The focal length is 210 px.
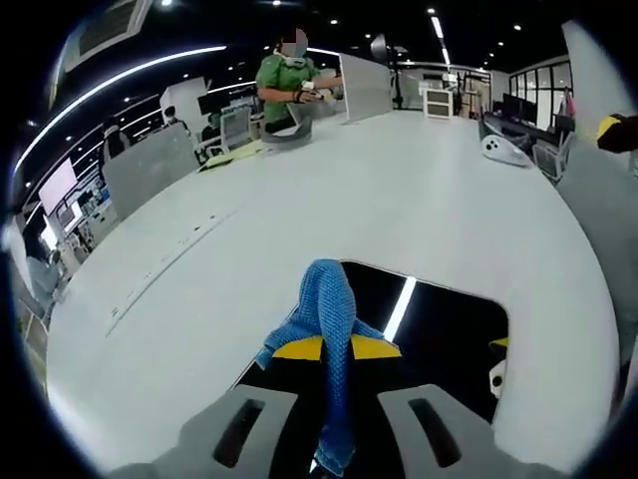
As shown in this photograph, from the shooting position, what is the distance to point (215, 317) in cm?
15.8

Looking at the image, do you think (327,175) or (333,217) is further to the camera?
(327,175)

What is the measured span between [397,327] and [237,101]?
5.877 m

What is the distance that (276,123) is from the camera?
1.187 meters

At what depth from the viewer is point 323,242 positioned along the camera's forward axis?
217 mm

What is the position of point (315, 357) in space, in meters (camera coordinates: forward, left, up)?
(0.080, 0.007, -0.048)

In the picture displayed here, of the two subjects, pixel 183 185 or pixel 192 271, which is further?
pixel 183 185

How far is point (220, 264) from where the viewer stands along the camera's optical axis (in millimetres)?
213

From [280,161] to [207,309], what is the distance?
0.427 meters

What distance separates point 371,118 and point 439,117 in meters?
0.440

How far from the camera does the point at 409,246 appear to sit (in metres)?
0.194

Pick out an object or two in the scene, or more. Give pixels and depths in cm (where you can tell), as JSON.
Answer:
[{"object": "mirror", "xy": [444, 329]}, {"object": "white table", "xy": [400, 190], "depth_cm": 28.5}, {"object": "blue cleaning cloth", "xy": [329, 317], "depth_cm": 11.1}]

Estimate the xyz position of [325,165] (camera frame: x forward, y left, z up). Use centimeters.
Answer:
(41.1, 1.2, 16.2)

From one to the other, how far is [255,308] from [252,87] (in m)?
6.116

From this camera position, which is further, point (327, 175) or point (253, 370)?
point (327, 175)

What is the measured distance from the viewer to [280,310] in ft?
0.522

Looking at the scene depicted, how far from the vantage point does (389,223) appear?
0.228 metres

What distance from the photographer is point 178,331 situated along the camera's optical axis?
14.7 centimetres
